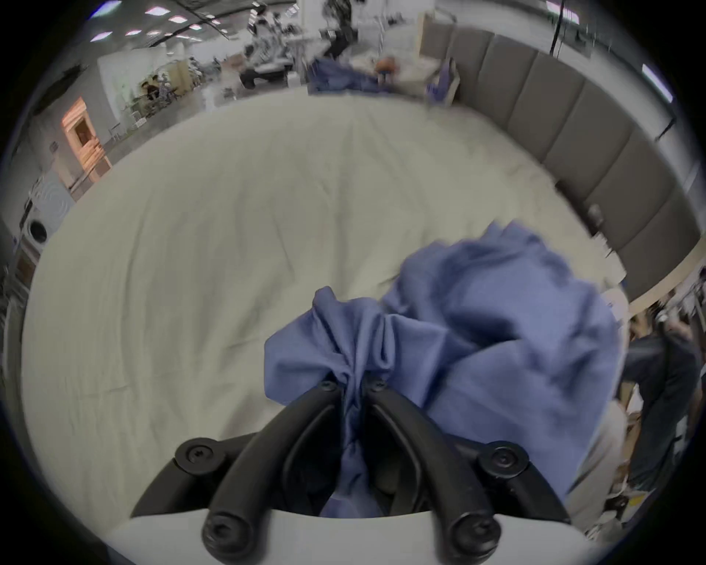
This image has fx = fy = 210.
Q: Of the point at (364,215) and the point at (267,326), which one is farther from the camera?
A: point at (364,215)
Q: What's the camera's distance to the point at (181,291)? Give it in cm. Number only.
A: 15.1
Q: Which is nearer to the camera, would you say: the point at (367,208) or the point at (279,315)?
A: point at (279,315)
Q: Measure the straight-line distance from the point at (267,326) to the point at (364,215). Give it in cm. Number only.
A: 14.0
Q: Estimate depth: the point at (416,378). Give it in cm. Number only.
A: 10.5
Q: Looking at this photo, what's the depth of the point at (495,145)? Give it in cm. Number only.
A: 35.7
